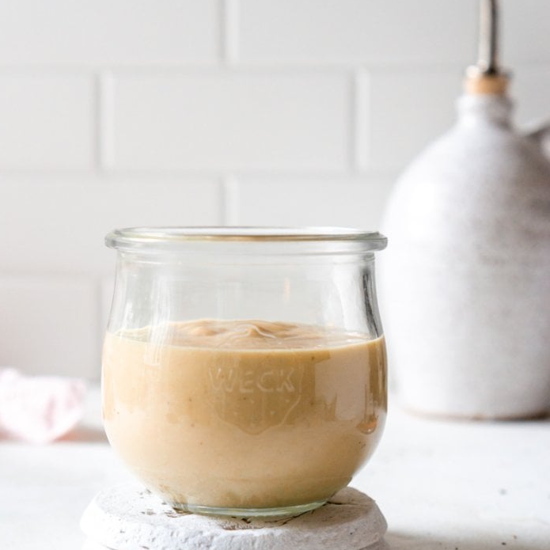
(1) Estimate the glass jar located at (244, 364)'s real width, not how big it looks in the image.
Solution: 73 mm
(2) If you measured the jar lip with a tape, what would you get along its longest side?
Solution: 73 mm
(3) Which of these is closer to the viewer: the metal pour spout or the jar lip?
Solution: the jar lip
